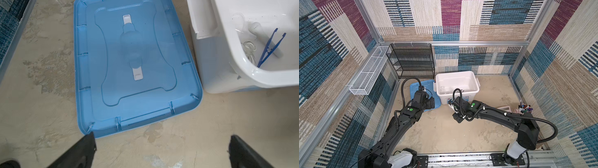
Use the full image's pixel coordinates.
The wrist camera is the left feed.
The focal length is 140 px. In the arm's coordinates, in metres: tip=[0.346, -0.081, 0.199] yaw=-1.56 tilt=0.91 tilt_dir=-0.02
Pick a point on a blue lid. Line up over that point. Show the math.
Blue lid: pixel (134, 52)
Going straight down, the gripper lands at: (155, 138)
Error right in the image ~ -0.050 m
Error up in the image ~ 0.166 m
Image right, in the arm's axes = (cos(yaw), sin(yaw)) = (cos(-1.56), sin(-1.56)) = (0.011, -1.000)
Image up, in the arm's axes = (-sin(yaw), cos(yaw)) = (1.000, 0.011)
Move = error right * image right + error up * image up = -0.050 * (0.011, -1.000) + 0.166 * (1.000, 0.011) = (0.165, 0.052) m
Target = tip + move = (0.346, -0.081) + (0.165, 0.052) = (0.511, -0.029) m
Distance to move = sqrt(0.165**2 + 0.052**2) = 0.173 m
Lined up before moving (within 0.02 m)? 0.173 >= 0.02, so no
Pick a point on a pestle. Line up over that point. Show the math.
Pestle: pixel (264, 37)
Going straight down, the gripper lands at: (155, 138)
Error right in the image ~ 0.273 m
Error up in the image ~ 0.211 m
Image right, in the arm's axes = (cos(yaw), sin(yaw)) = (cos(-1.56), sin(-1.56)) = (0.011, -1.000)
Image up, in the arm's axes = (-sin(yaw), cos(yaw)) = (1.000, 0.011)
Move = error right * image right + error up * image up = 0.273 * (0.011, -1.000) + 0.211 * (1.000, 0.011) = (0.214, -0.271) m
Target = tip + move = (0.346, -0.081) + (0.214, -0.271) = (0.560, -0.352) m
Distance to move = sqrt(0.214**2 + (-0.271)**2) = 0.345 m
Lined up before moving (within 0.02 m)? 0.345 >= 0.02, so no
